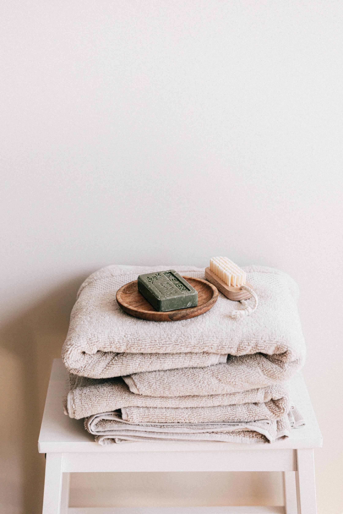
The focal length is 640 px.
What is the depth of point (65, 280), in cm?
110.0
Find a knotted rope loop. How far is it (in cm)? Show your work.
Position in the image: (245, 305)
Opposite edges: (236, 319), (253, 291)
Span in pixels = √((253 − 236)² + (319 − 291)²) = 33 px
Physical span ≈ 4.6 cm
Depth = focal length × physical span ÷ span in pixels = 640 × 4.6 ÷ 33 = 89.2 cm
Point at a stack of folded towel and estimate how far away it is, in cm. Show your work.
Position in the image: (183, 364)
Opposite edges: (66, 364), (303, 362)
Span in pixels = √((303 − 66)² + (364 − 362)²) = 237 px
Physical span ≈ 32.0 cm
Depth = focal length × physical span ÷ span in pixels = 640 × 32.0 ÷ 237 = 86.4 cm
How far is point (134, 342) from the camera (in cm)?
84.1
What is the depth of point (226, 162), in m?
1.032
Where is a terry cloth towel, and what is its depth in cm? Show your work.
Position in the image: (185, 333)
Opposite edges: (70, 325), (298, 323)
Span in pixels = √((298 − 70)² + (325 − 323)²) = 228 px
Physical span ≈ 30.6 cm
Depth = focal length × physical span ÷ span in pixels = 640 × 30.6 ÷ 228 = 85.9 cm
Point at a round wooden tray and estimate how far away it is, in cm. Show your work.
Position in the image: (150, 312)
Opposite edges: (119, 304), (216, 299)
Span in pixels = √((216 − 119)² + (304 − 299)²) = 97 px
Physical span ≈ 13.8 cm
Depth = focal length × physical span ÷ span in pixels = 640 × 13.8 ÷ 97 = 91.1 cm
